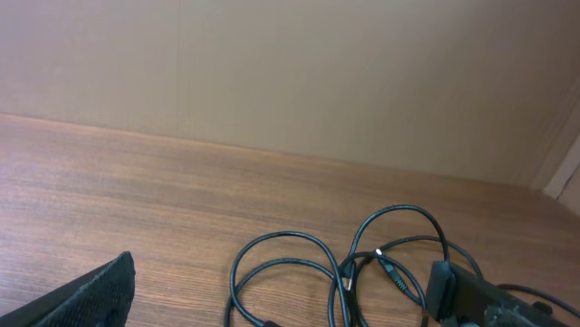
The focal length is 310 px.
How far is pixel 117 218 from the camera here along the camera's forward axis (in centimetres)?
38.6

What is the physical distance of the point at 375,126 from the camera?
0.61 meters

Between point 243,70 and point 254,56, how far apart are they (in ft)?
0.11

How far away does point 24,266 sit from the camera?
0.30 meters

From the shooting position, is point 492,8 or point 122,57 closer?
point 492,8

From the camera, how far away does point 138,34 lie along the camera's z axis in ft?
1.80

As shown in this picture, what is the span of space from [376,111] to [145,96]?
447mm

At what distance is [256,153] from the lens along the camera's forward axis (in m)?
0.61

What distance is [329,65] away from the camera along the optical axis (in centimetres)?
56.1

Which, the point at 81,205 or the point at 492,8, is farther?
the point at 492,8

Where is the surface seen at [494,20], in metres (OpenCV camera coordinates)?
(0.342, -0.239, 0.518)

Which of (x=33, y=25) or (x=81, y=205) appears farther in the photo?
(x=33, y=25)

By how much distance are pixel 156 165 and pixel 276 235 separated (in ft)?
0.91

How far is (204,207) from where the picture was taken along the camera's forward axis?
1.418 ft

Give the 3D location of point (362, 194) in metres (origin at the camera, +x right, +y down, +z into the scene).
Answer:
(0.122, 0.052, 0.528)

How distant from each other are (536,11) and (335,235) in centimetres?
49.6

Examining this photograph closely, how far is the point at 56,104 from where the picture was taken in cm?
61.3

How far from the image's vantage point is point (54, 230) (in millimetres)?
352

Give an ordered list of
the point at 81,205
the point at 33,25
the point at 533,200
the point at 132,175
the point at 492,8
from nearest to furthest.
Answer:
the point at 81,205 < the point at 132,175 < the point at 492,8 < the point at 33,25 < the point at 533,200

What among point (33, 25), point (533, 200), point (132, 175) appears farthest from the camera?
point (533, 200)

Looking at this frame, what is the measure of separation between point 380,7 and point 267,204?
375 millimetres

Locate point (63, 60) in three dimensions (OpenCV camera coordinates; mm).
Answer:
(-428, -194, 575)

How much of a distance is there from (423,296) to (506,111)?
438 millimetres
